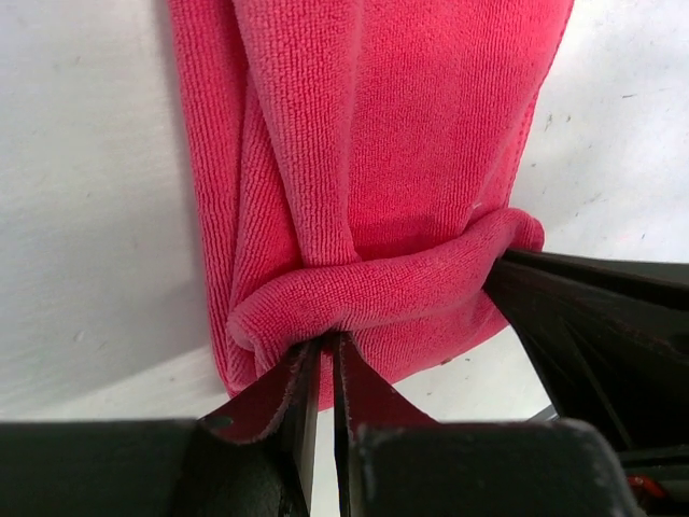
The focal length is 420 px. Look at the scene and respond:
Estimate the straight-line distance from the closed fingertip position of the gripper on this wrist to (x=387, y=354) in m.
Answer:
0.029

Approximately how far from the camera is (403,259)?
0.145 m

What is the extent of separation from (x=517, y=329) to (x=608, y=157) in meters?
0.135

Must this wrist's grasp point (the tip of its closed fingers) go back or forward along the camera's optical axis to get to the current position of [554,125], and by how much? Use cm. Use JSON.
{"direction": "forward", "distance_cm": 4.8}

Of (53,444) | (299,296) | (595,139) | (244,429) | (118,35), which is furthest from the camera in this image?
(595,139)

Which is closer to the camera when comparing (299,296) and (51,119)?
(51,119)

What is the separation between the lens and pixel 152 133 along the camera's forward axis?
10.9 cm

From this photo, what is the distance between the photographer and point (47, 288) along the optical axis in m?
0.112

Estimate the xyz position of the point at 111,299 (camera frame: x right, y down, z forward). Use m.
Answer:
(-0.071, 0.011, 0.123)

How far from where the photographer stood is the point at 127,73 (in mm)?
100

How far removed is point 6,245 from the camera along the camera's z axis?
10.3cm

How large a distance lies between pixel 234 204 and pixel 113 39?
0.157 ft

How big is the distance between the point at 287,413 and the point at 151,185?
0.075 meters

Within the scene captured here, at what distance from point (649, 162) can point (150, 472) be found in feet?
1.059

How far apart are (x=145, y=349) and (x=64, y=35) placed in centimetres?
9.1

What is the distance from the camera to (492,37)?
137 mm

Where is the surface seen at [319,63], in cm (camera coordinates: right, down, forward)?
(-0.8, -4.9, 10.2)

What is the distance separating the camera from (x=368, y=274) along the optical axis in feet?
0.443

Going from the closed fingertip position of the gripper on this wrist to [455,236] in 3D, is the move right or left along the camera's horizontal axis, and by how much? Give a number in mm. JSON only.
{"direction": "right", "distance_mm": 49}

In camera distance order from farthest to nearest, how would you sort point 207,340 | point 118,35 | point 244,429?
1. point 207,340
2. point 118,35
3. point 244,429

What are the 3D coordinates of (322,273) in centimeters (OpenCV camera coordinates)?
(-0.9, 0.3, 12.8)

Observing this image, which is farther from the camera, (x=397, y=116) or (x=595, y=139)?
(x=595, y=139)

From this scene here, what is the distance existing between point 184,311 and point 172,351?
16 mm

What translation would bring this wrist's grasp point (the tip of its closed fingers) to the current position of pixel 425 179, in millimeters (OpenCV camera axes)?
(35, -54, 4)

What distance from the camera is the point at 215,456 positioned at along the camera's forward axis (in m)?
0.034

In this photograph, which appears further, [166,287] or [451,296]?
[451,296]

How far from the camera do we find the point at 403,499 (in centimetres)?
3.0
